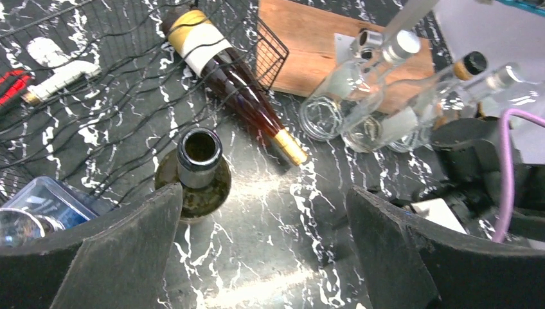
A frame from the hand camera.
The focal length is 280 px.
Prompt: If this photo were mirrored left-to-right, would the amber bottle at 195,38 then appear to the right of the gold cap at 285,141?
Response: yes

Prompt: From the camera's view, which side of the gold cap at 285,141 should I push, right or left, to slide it toward the gold foil at 193,17?
Response: right

Prompt: In a y-up frame laid over the photo, is the y component of the offset vector from the amber bottle at 195,38 toward the gold cap at 285,141 negative or positive?
Response: negative

